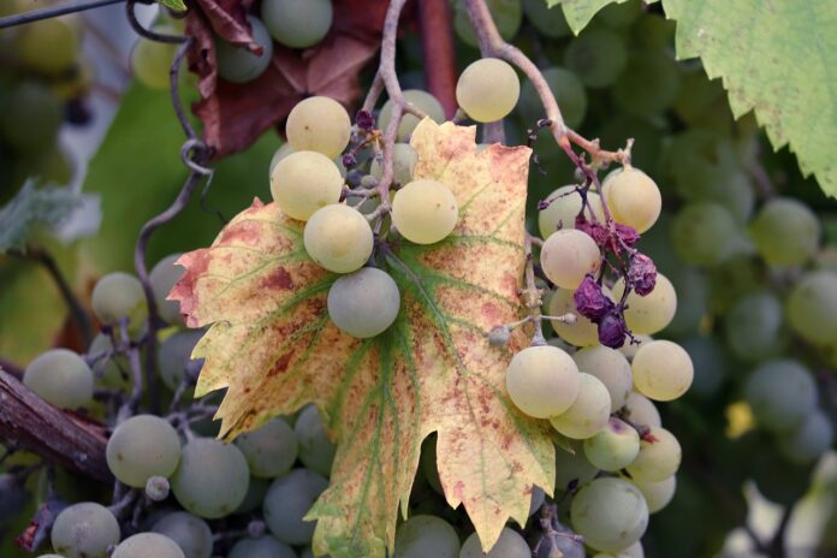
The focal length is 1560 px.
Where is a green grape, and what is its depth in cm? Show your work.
Position in the image: (213, 475)
Edge pixels: (206, 517), (214, 439)
Span in the image = √((214 − 206)² + (517 − 439)²) = 78 px
Real span ≈ 1.7 cm
Depth = focal length × real span ÷ span in the image = 1560 × 1.7 ÷ 78 = 34.0 cm
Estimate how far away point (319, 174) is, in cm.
29.8
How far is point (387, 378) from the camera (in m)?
0.312
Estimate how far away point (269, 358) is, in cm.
30.9
